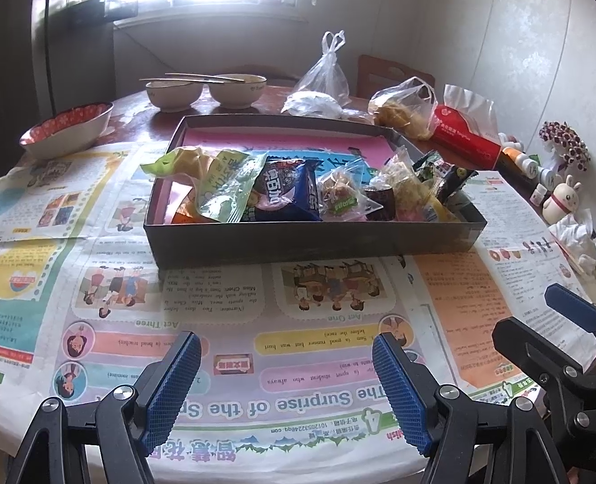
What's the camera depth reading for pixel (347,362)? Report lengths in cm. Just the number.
15.5
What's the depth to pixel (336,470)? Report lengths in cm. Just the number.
10.3
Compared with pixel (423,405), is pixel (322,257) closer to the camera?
nope
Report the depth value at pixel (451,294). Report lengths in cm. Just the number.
21.0
